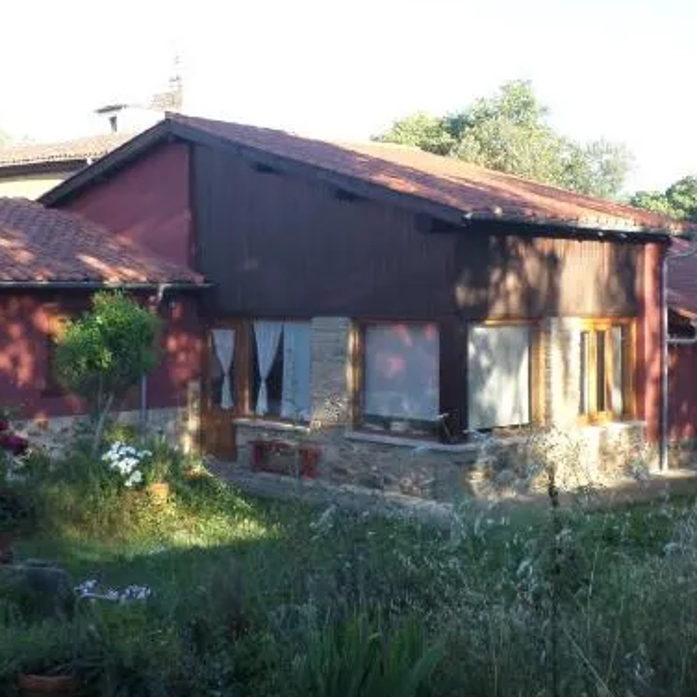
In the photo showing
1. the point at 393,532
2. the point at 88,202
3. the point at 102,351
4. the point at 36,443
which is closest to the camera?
the point at 393,532

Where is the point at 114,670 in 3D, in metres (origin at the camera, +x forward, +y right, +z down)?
(4.91, -1.00, 1.37)

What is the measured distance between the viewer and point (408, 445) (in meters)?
13.8

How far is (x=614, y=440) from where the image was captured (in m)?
16.0

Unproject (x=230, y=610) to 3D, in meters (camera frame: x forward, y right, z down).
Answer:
(5.43, -0.56, 1.23)

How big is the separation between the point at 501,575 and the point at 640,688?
1046 mm

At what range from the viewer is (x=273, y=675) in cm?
454

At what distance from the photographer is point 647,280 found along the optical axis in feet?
54.7

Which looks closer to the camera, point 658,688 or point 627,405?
point 658,688

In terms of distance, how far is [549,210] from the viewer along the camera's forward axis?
14476 mm

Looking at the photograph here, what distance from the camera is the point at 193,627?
207 inches

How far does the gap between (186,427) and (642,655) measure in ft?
43.7

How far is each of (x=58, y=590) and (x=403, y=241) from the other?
815 cm

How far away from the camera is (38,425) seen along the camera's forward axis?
1536 cm

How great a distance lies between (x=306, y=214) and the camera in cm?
1529

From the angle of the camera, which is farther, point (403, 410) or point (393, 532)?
point (403, 410)

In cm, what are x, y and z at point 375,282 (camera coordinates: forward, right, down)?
(1443, 34, -83)

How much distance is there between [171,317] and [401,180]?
4.70m

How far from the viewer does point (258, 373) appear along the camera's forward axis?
16.4 metres

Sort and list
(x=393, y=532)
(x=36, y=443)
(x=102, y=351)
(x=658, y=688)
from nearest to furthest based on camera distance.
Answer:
(x=658, y=688) → (x=393, y=532) → (x=102, y=351) → (x=36, y=443)

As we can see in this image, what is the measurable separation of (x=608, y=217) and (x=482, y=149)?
85.1 ft

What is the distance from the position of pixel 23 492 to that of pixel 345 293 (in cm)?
524

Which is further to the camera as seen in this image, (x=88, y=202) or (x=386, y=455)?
(x=88, y=202)
